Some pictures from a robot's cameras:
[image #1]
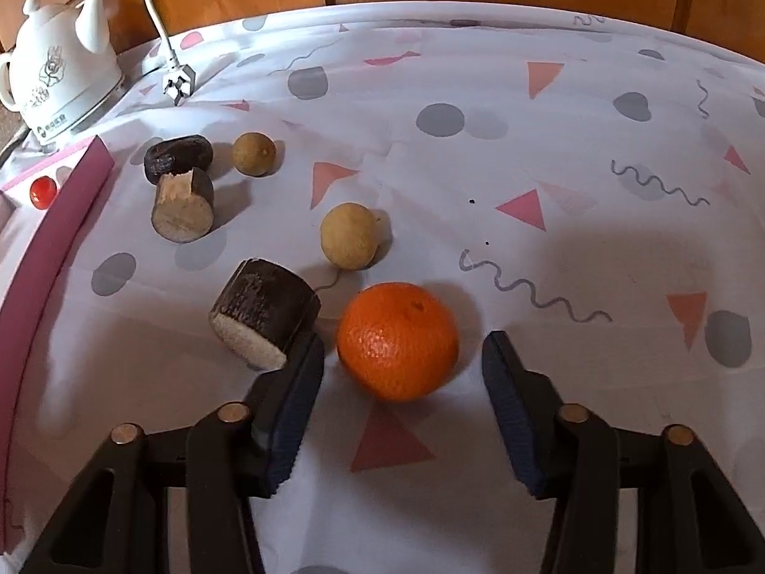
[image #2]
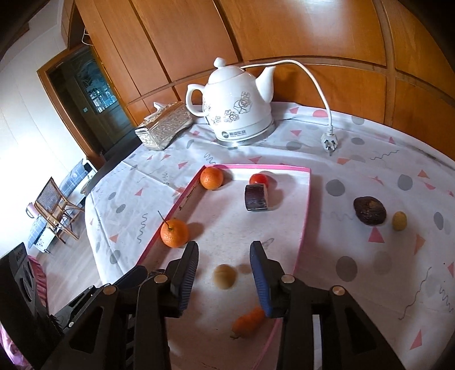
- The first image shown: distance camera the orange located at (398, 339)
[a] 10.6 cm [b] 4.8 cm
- [a]
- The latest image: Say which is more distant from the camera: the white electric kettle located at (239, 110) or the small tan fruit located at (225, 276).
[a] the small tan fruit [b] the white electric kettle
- [b]
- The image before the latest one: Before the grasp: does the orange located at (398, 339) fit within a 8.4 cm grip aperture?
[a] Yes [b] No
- [a]
